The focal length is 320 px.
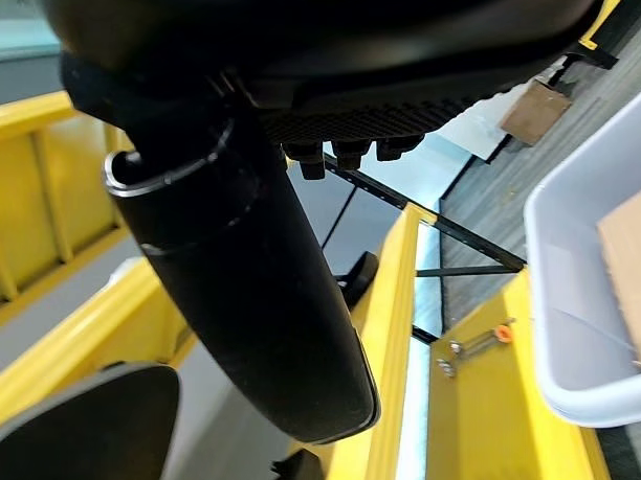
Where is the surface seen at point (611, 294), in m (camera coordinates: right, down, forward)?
(0.346, 0.065, 0.380)

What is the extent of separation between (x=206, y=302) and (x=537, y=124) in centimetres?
182.3

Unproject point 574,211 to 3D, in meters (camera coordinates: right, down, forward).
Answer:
(0.374, -0.042, 0.475)

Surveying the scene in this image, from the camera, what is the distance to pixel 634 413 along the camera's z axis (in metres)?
0.267

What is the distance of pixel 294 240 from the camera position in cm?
6.2

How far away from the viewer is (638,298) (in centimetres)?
35.1

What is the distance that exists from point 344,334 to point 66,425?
21.2cm

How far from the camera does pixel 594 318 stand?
36.0cm

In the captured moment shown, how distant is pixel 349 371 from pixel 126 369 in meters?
0.193

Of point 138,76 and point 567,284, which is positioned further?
point 567,284

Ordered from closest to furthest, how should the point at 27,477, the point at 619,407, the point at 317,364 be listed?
the point at 317,364 < the point at 27,477 < the point at 619,407

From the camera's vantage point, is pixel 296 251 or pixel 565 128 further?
pixel 565 128

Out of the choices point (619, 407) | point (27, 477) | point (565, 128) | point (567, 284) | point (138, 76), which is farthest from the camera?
point (565, 128)

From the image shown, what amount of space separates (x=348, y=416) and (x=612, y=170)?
551 mm

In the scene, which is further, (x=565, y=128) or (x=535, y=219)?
(x=565, y=128)

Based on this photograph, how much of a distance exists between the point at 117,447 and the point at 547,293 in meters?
0.463

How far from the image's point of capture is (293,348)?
0.068m

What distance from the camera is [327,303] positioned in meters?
0.068

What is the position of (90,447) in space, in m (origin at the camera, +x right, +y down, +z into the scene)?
(-0.148, 0.134, 0.198)

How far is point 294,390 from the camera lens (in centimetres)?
7.2

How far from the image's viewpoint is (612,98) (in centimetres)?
119.0

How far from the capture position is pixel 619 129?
0.417m

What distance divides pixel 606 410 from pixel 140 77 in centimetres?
41.1
